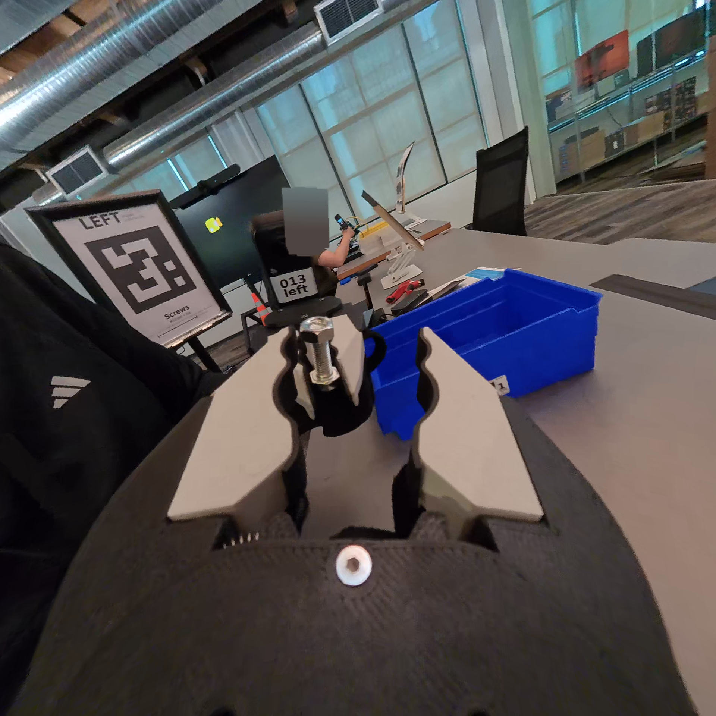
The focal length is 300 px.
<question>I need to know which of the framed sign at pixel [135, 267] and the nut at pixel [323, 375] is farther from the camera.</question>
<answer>The framed sign.</answer>
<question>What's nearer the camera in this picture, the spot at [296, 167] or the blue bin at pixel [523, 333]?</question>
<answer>The blue bin at pixel [523, 333].</answer>
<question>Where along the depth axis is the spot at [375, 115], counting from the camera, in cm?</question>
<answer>429.5 centimeters.</answer>
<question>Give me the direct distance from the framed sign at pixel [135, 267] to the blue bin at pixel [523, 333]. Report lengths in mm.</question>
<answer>740 millimeters.</answer>
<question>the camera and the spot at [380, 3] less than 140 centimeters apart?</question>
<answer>No.</answer>
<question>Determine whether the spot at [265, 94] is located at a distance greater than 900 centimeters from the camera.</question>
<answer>No.</answer>
